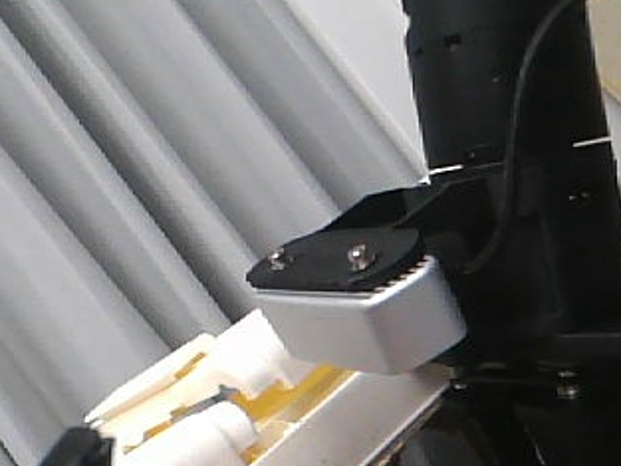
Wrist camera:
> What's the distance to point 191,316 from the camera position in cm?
93.2 centimetres or so.
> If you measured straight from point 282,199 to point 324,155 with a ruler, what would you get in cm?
I get 8.1 centimetres.
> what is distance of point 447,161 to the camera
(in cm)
It's 29.2 centimetres away.
